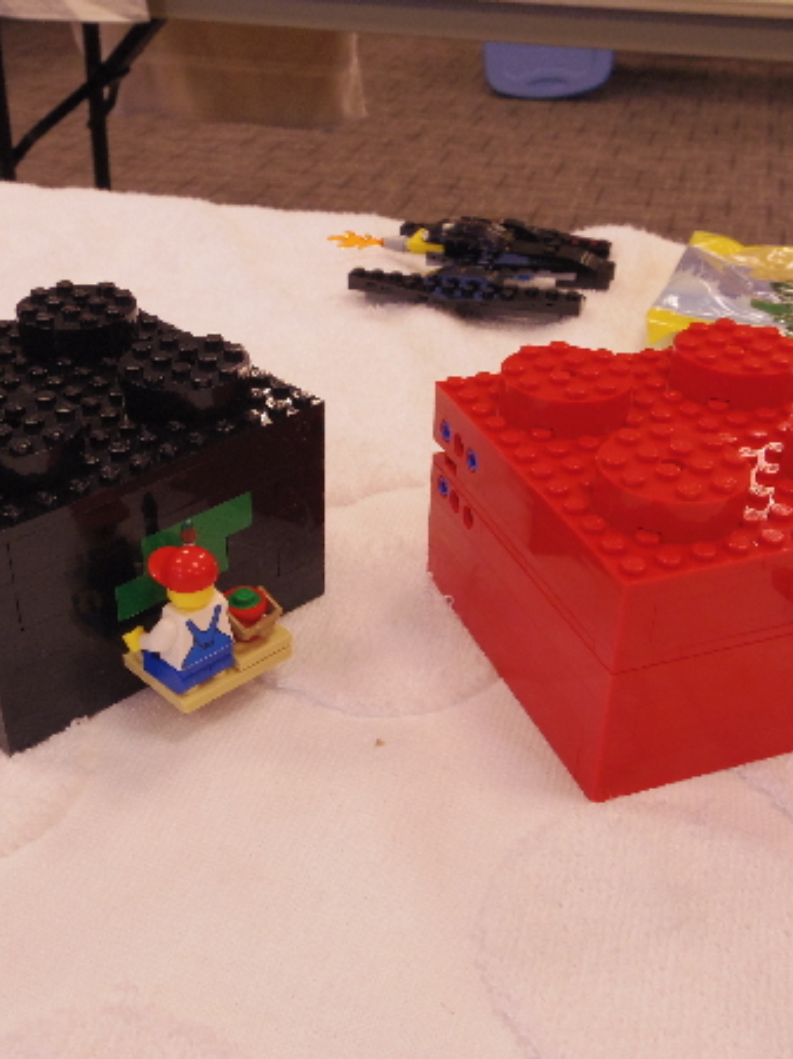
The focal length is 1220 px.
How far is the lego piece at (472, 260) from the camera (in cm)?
53.1
